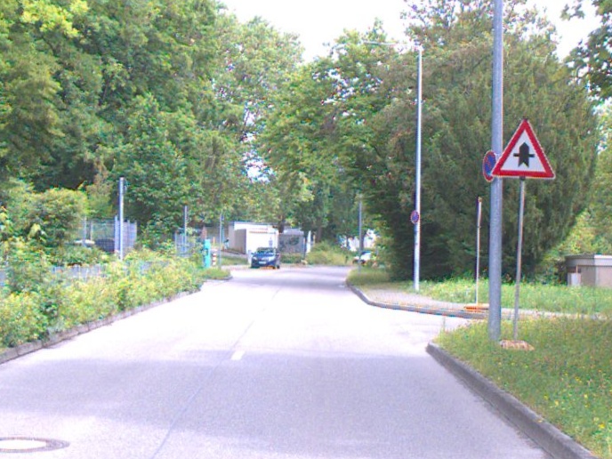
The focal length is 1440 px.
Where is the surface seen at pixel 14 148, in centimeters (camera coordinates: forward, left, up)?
(4312, 871, 233)

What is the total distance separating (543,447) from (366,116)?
5032cm

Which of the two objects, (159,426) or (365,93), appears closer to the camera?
(159,426)

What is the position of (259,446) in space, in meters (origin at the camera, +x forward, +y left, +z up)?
(10.76, 0.35, -1.55)

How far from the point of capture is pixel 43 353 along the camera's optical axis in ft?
62.0

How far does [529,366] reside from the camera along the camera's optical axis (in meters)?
14.8

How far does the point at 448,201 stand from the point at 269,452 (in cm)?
4405

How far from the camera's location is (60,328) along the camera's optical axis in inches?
794

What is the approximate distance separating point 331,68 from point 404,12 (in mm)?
4644

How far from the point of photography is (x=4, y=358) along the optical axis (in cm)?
1730

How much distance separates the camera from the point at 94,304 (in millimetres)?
25138

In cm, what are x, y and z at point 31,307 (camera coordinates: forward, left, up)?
(1920, 366, -99)

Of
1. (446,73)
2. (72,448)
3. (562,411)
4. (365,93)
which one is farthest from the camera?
(365,93)

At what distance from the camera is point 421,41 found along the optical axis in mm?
58309

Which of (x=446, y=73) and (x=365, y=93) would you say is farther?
(x=365, y=93)

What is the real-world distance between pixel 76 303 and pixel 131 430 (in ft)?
38.9

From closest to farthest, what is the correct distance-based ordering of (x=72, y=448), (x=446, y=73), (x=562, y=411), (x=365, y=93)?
(x=72, y=448)
(x=562, y=411)
(x=446, y=73)
(x=365, y=93)

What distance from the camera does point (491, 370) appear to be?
15838 millimetres

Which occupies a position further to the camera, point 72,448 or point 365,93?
point 365,93

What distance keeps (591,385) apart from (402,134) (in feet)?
149

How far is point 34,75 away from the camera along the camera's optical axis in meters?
40.3

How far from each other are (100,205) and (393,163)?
2046 centimetres

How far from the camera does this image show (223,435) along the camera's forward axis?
11.3 m
